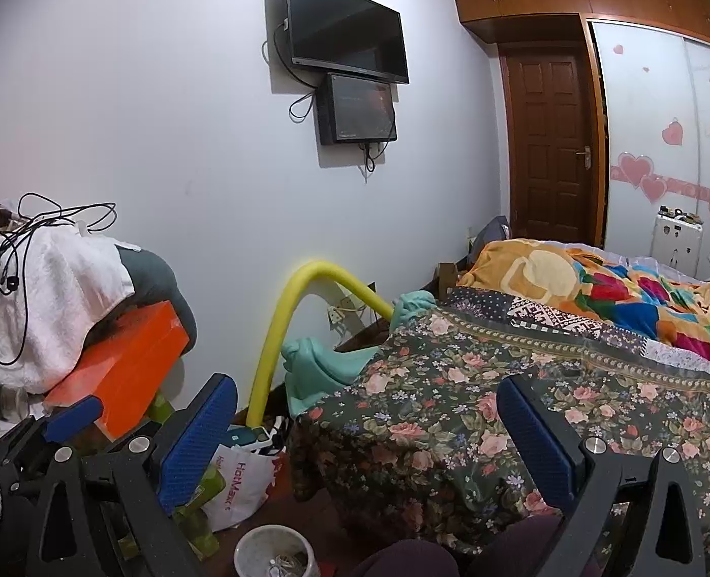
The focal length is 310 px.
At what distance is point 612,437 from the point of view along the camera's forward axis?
0.35 m

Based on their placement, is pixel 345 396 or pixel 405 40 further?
pixel 405 40

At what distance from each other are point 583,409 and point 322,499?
76.9cm

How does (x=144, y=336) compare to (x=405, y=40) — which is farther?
(x=405, y=40)

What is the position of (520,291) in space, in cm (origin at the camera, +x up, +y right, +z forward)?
(-0.6, 45.1, 77.2)

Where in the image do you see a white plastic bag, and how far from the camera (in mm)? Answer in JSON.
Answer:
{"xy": [244, 479], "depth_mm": 745}

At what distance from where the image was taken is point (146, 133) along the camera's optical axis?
2.172 feet

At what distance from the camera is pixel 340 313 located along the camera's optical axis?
4.577 ft

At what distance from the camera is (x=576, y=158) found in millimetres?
2090

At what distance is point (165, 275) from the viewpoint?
59.6 cm

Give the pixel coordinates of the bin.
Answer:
(277,560)

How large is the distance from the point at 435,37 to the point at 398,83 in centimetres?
82.0

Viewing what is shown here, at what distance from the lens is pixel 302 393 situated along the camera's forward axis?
3.421 ft

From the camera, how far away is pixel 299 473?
0.58 metres

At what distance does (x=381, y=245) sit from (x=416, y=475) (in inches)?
48.63

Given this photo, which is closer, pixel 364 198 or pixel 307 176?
pixel 307 176

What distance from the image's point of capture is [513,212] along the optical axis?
2749 millimetres

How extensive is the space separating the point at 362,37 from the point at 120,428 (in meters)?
1.48

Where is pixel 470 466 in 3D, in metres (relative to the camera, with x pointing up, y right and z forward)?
(-0.275, 0.177, 0.402)
